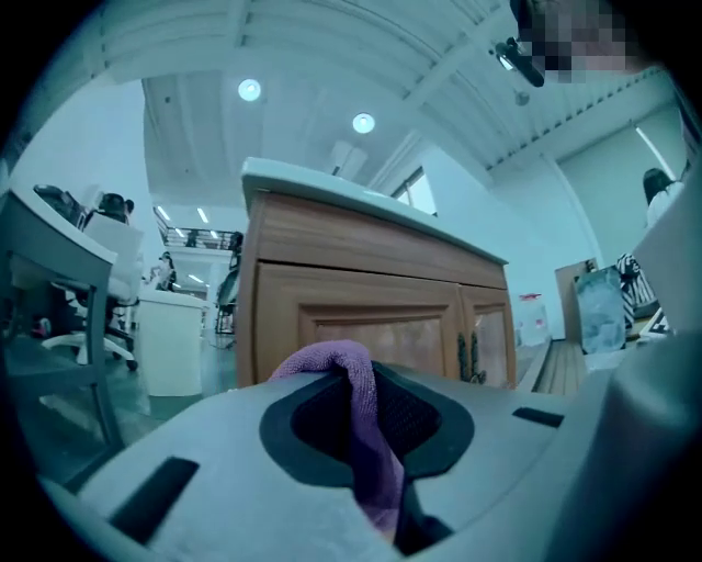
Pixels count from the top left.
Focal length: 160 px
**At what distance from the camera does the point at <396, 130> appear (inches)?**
142.1 inches

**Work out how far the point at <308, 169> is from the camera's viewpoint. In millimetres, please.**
148 millimetres

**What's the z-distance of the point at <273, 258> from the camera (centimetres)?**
13.1 centimetres

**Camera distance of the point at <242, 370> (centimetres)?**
10.1 centimetres

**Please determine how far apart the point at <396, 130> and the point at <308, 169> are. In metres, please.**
5.451 metres

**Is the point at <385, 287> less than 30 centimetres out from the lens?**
yes

